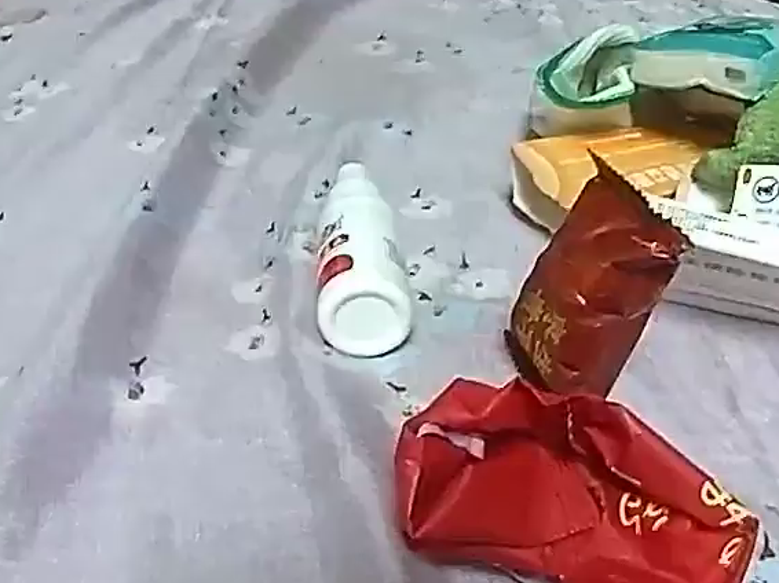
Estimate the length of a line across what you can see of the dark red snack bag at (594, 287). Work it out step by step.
Physical size ~ 3.6 cm
Edge pixels: (538, 256), (649, 318)
Apparent size = sqrt((649 - 538)**2 + (318 - 256)**2) = 127 px
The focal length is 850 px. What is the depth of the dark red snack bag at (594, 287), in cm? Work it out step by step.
Distance = focal length * physical size / apparent size = 850 * 3.6 / 127 = 24.1 cm
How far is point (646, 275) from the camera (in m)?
0.222
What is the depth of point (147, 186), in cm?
33.2
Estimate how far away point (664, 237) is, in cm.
21.4
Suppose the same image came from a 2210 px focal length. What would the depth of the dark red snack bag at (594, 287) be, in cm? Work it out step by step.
Distance = focal length * physical size / apparent size = 2210 * 3.6 / 127 = 62.6 cm
